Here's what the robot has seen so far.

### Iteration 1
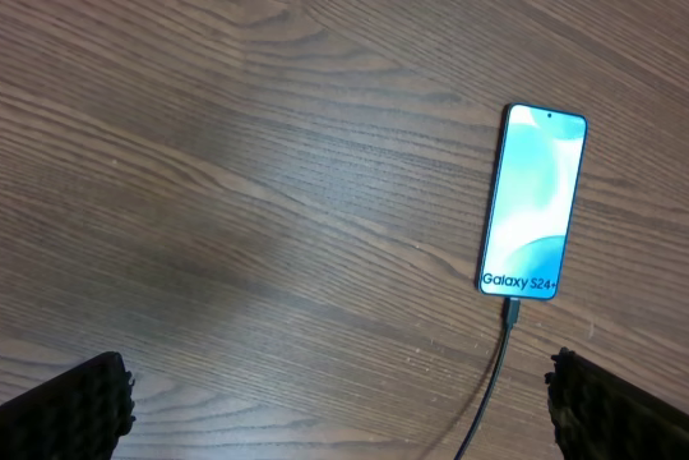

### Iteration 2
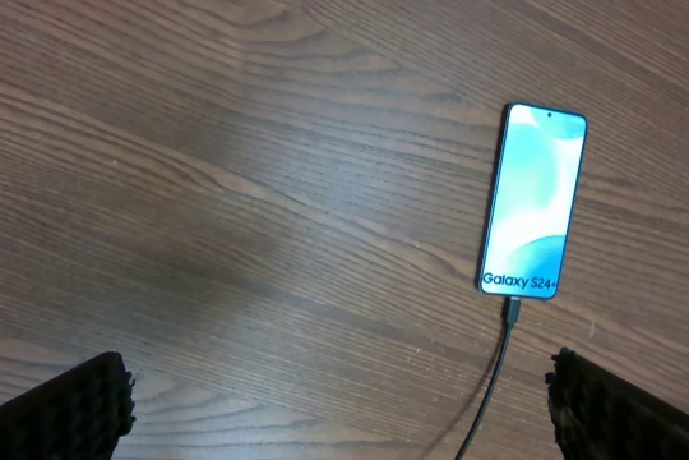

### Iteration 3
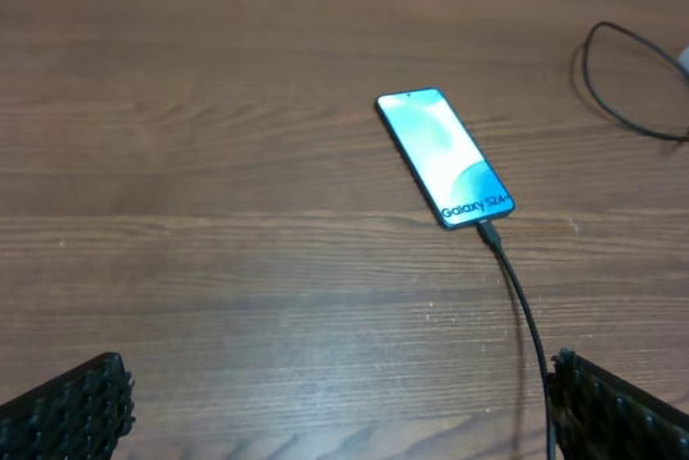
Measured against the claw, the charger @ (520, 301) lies right.
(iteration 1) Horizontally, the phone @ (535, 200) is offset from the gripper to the right.
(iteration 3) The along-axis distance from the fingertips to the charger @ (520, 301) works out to 19.9 cm.
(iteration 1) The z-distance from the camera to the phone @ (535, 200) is 34.2 cm.
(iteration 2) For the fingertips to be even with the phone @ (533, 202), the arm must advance 24.7 cm.
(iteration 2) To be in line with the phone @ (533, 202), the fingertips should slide 17.0 cm right.
